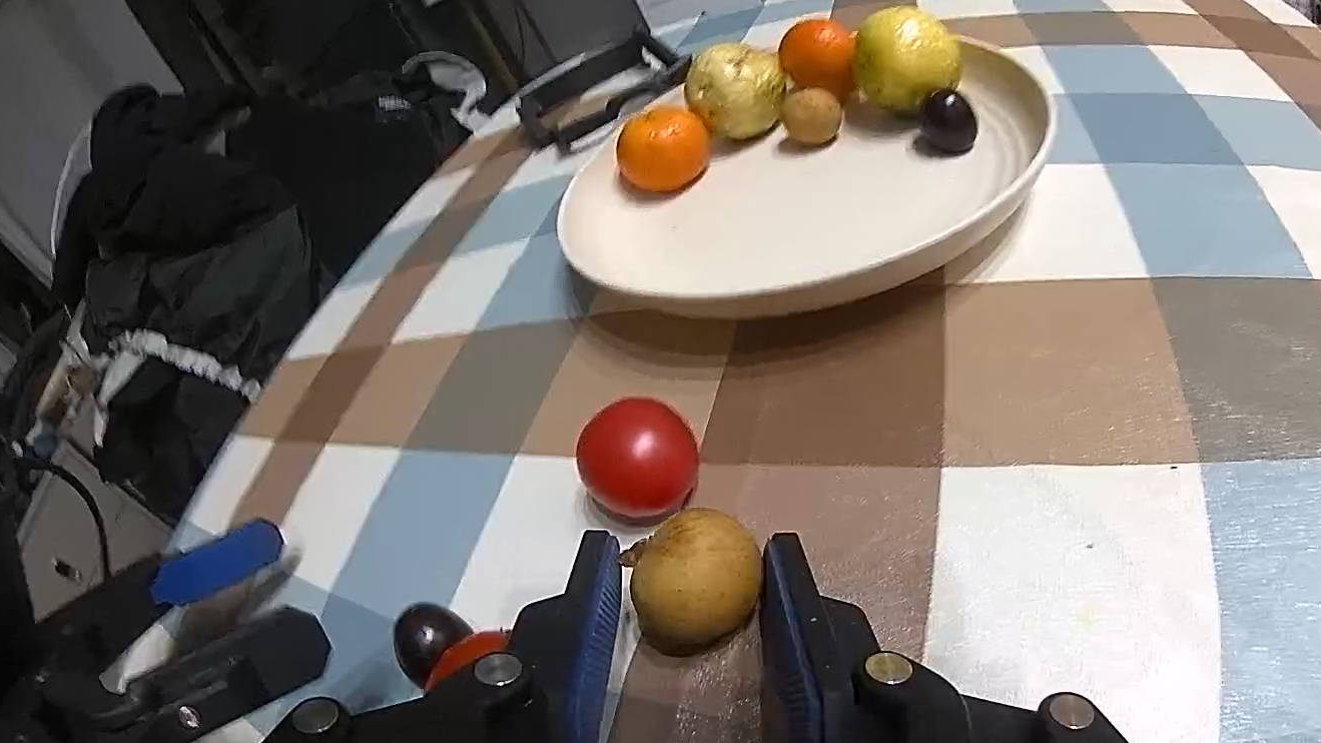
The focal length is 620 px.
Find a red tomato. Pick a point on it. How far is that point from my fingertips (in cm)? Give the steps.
Where the fingertips would meet: pixel (694, 573), depth ≈ 12.9 cm
Red tomato: pixel (638, 459), depth ≈ 14.6 cm
Ahead = object depth - fingertip depth = 14.6 - 12.9 = 1.7 cm
Right of the fingertips ≈ -1.3 cm
Down from the fingertips ≈ -2.3 cm
Total distance = sqrt(ahead^2 + right^2 + down^2) = sqrt(1.7^2 + (-1.3)^2 + (-2.3)^2) = 3.1 cm
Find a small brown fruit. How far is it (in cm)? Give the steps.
Location: (696, 579)
Edge pixels: (635, 614), (757, 544)
Size in the image = sqrt((757 - 635)^2 + (614 - 544)^2) = 141 px
Physical size ≈ 2.9 cm
Depth = focal length * physical size / size in the image = 620 * 2.9 / 141 = 12.8 cm
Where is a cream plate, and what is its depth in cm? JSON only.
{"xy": [761, 253], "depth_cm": 21.3}
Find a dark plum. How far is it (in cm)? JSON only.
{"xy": [431, 639], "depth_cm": 13.8}
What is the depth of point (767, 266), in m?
0.21
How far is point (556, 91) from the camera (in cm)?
43.9
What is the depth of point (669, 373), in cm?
19.6
